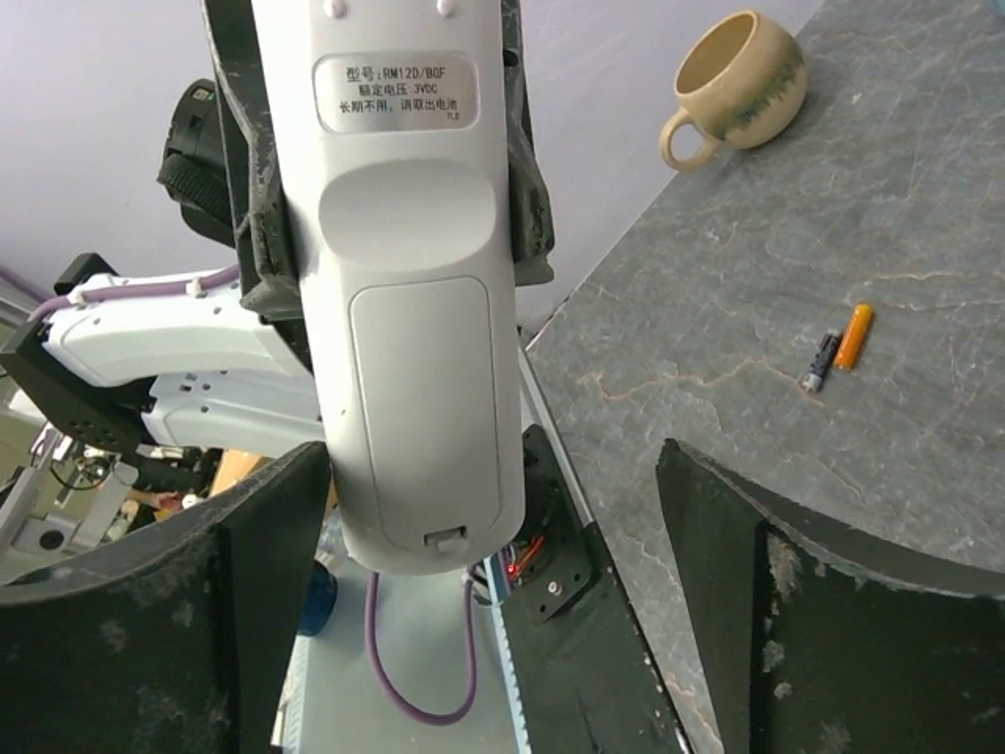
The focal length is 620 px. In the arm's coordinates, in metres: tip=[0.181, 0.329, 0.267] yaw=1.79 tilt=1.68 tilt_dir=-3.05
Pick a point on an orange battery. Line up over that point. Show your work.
Orange battery: at (859, 322)
Where the gripper would land: (490, 453)
Gap right in the image ≈ 0.068 m
Gap up in the image ≈ 0.204 m
Image right, in the arm's axes = (cos(yaw), sin(yaw)) = (cos(1.79), sin(1.79)) = (-0.217, 0.976)
Image up, in the arm's axes = (-sin(yaw), cos(yaw)) = (-0.976, -0.217)
Move = gap right × image right + gap up × image up = 0.068 × (-0.217, 0.976) + 0.204 × (-0.976, -0.217) = (-0.214, 0.022) m
Target = tip + move = (0.181, 0.329) + (-0.214, 0.022) = (-0.033, 0.351) m
Distance to move = √((-0.214)² + 0.022²) = 0.215 m
Lined up before the move (within 0.02 m)? 0.215 ≥ 0.02, so no
